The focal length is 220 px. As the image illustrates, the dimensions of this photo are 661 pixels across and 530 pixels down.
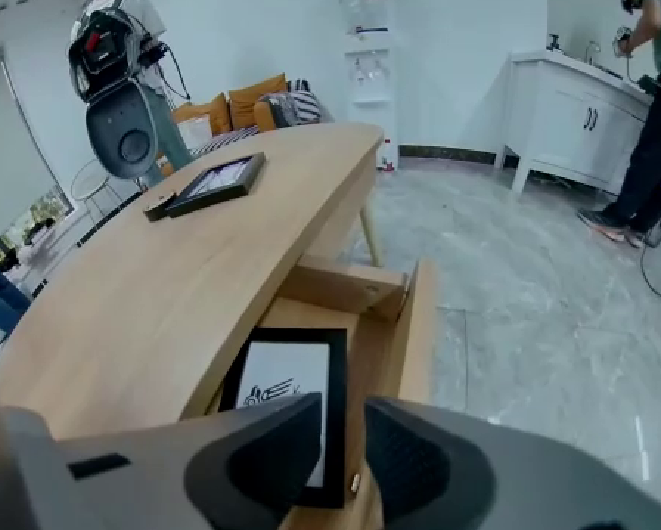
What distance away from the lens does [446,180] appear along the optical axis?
3.972 ft

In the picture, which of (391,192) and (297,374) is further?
(391,192)

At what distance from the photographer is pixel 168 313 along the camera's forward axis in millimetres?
133

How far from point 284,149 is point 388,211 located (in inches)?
28.42

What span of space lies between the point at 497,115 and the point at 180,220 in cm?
185.7

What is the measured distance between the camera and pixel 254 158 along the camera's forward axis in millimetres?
331

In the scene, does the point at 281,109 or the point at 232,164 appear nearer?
the point at 232,164

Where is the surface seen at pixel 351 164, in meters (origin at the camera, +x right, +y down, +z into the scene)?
(0.026, -0.128, 0.273)

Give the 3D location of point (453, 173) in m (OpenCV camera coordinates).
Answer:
(0.782, -0.610, 1.285)

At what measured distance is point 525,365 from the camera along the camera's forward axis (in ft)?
1.363

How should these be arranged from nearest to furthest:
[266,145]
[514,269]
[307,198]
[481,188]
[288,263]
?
[288,263]
[307,198]
[266,145]
[514,269]
[481,188]

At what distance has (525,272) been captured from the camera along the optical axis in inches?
24.64

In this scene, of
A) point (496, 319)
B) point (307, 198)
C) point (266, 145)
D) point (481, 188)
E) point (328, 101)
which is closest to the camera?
point (307, 198)

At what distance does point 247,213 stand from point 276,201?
0.103ft

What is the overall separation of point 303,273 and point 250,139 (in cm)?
55.1

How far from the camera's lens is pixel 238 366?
0.646 ft

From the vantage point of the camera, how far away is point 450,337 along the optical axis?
52.3 centimetres

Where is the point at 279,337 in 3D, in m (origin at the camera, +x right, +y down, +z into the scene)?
(-0.052, 0.072, 0.215)

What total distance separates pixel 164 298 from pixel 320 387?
0.144 meters

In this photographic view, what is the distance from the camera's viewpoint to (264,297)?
0.144 m

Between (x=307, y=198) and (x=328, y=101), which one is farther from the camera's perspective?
(x=328, y=101)

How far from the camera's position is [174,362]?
0.104 metres

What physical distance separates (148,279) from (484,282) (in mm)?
809
